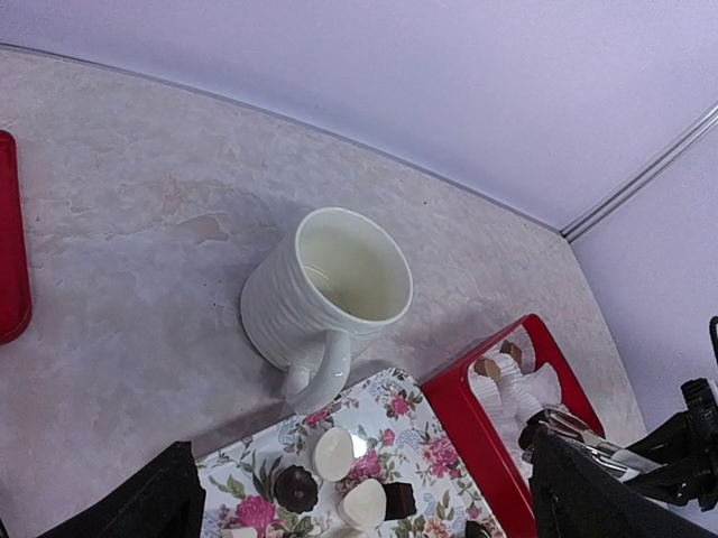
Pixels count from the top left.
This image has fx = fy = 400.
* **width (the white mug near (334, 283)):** 3.3 in
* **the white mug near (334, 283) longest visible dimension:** 4.8 in
